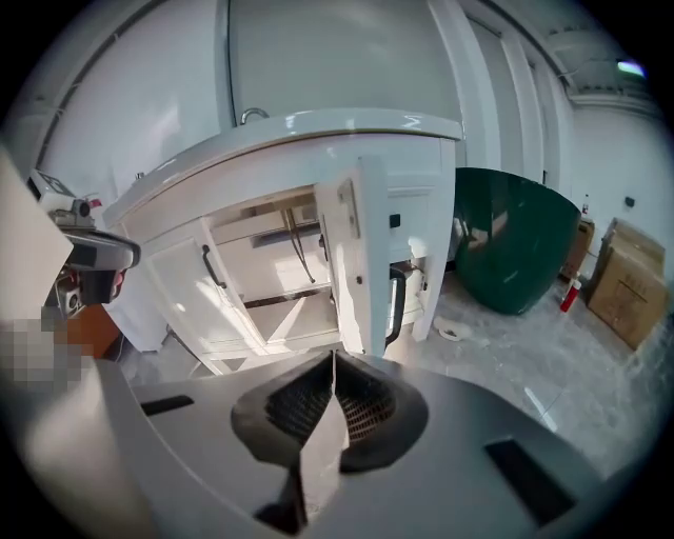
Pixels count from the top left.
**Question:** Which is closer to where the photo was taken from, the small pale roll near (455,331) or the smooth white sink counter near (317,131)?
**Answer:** smooth white sink counter

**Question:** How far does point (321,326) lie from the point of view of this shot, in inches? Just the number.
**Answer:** 20.5

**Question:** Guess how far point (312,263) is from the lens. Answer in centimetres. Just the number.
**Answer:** 76.5

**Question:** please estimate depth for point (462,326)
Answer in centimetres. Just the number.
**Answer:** 56.5

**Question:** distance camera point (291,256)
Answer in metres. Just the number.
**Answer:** 0.746

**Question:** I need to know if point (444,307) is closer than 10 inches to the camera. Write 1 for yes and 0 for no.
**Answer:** 0

